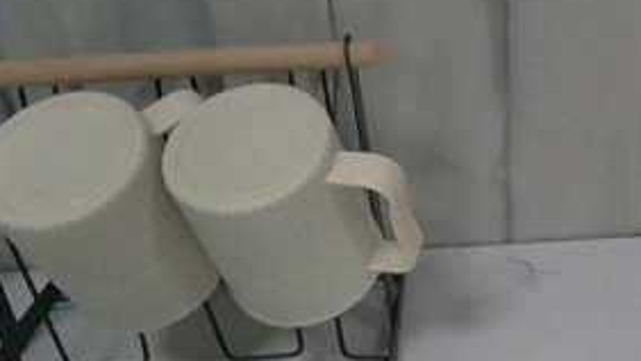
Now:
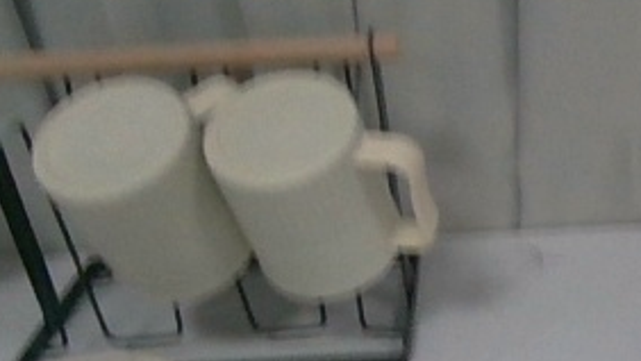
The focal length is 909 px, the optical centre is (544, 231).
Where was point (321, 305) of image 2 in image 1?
[297, 330]
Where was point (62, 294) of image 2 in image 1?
[21, 319]
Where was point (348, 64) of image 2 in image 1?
[325, 72]
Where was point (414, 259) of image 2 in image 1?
[399, 277]
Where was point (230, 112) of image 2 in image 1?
[192, 130]
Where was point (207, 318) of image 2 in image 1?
[177, 345]
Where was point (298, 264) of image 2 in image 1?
[270, 291]
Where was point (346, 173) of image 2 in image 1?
[319, 194]
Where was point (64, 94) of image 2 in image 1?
[18, 105]
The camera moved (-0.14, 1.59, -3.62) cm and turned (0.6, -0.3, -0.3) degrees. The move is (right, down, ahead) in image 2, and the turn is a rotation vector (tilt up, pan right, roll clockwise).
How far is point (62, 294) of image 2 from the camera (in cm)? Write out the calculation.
Same point in image 1: (21, 319)
Lens distortion: small
Corrected for the turn = (21, 319) rotated by (-0.6, 0.3, 0.3) degrees = (26, 326)
Parallax in x = 26 − 62 = -36 px
Pixels from centre = 26 − 544 = -518 px
Depth = (focal length × move right − pixels from centre × move ahead) ÷ parallax = (909 × (-0.14) − (-518) × (-3.62)) ÷ (-36) = (-127.26 − 1875.16) ÷ (-36) = -2002.42 ÷ (-36) = 55.6 cm
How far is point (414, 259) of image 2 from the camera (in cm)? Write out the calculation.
Same point in image 1: (399, 277)
Lens distortion: small
Corrected for the turn = (399, 277) rotated by (-0.6, 0.3, 0.3) degrees = (404, 286)
Parallax in y = 286 − 259 = 27 px
Pixels from centre = 286 − 231 = 55 px
Depth = (focal length × move down − pixels from centre × move ahead) ÷ parallax = (909 × 1.59 − 55 × (-3.62)) ÷ 27 = (1445.31 − (-199.1)) ÷ 27 = 1644.41 ÷ 27 = 60.9 cm
